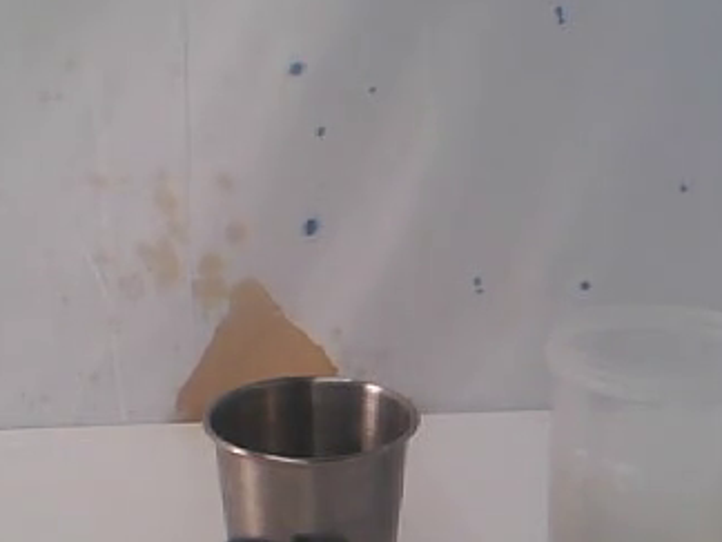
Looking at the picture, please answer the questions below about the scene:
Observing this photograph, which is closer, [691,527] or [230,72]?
[691,527]

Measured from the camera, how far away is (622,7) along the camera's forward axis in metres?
0.696

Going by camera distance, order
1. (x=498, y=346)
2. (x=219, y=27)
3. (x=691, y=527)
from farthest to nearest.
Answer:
(x=498, y=346) → (x=219, y=27) → (x=691, y=527)

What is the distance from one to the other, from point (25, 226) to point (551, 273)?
34.4 cm

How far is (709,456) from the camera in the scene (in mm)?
449

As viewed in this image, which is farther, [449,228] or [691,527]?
[449,228]

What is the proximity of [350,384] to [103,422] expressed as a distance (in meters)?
0.305

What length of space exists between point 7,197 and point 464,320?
30.9 cm

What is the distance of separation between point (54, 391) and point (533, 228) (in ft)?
1.100

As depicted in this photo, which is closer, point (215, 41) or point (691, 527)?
point (691, 527)

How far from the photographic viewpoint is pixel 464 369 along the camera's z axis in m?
0.750

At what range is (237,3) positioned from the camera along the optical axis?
0.669 meters

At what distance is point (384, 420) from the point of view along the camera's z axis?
466 millimetres

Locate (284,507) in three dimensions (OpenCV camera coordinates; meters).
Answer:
(-0.029, 0.088, 0.405)

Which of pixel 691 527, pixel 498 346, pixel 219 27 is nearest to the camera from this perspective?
pixel 691 527

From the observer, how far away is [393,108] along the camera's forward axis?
2.286 feet

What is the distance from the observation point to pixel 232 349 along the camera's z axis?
2.383 feet

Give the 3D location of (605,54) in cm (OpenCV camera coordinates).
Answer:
(15.0, -13.3, 70.3)

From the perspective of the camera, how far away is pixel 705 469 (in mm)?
450

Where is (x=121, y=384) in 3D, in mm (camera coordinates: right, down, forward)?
(-161, 76, 724)

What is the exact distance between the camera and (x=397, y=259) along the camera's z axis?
2.375ft

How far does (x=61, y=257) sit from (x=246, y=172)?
0.132 meters

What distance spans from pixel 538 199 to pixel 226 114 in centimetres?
20.8
